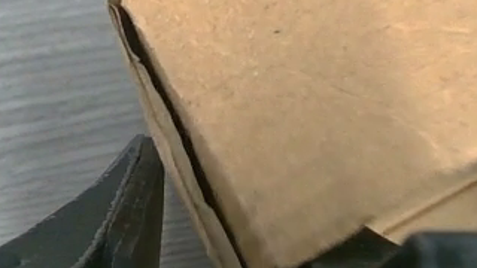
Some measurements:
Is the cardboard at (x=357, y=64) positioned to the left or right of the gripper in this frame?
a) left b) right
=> b) right
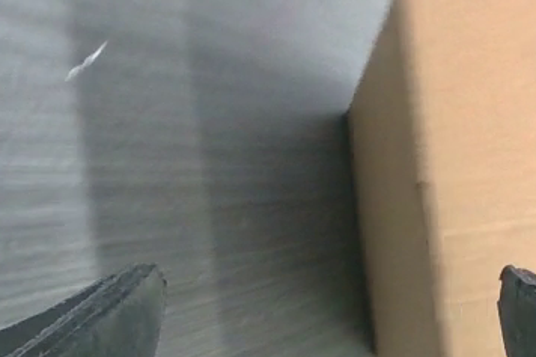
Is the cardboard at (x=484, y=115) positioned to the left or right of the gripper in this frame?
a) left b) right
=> b) right
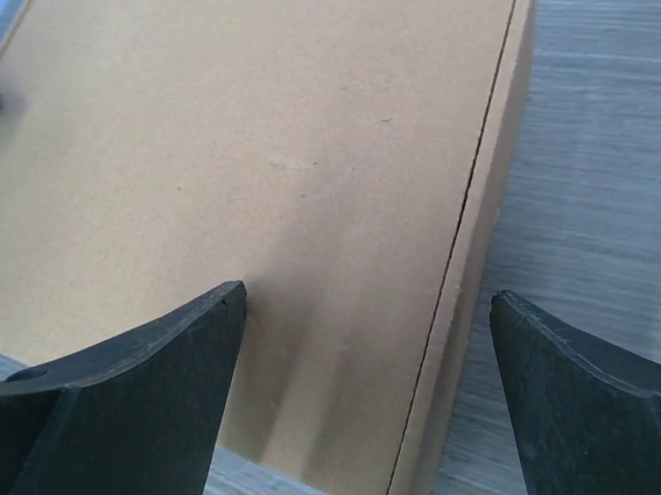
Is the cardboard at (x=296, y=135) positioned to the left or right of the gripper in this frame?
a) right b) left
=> b) left
